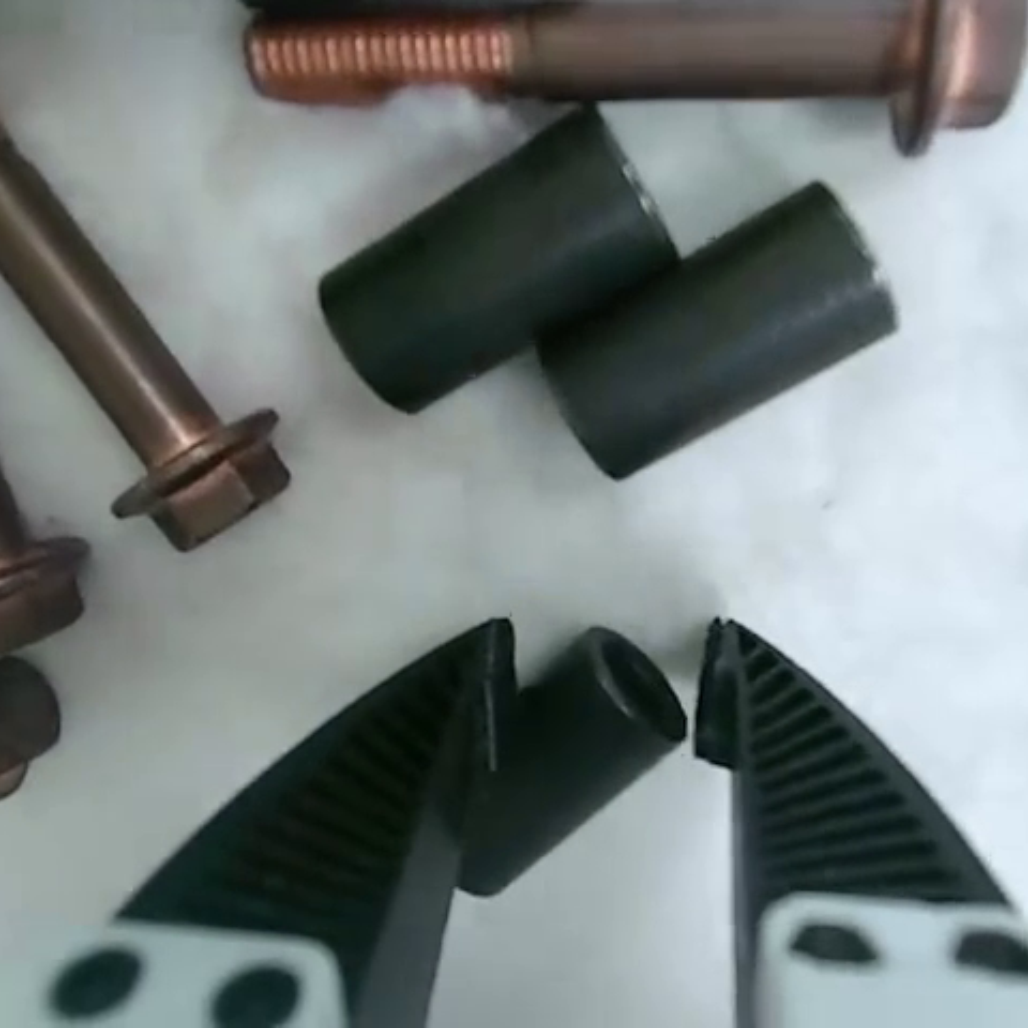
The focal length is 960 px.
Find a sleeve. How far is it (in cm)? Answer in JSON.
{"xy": [572, 739], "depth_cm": 11.5}
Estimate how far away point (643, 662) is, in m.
0.123
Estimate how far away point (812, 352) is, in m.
0.097
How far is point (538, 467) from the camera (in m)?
0.119
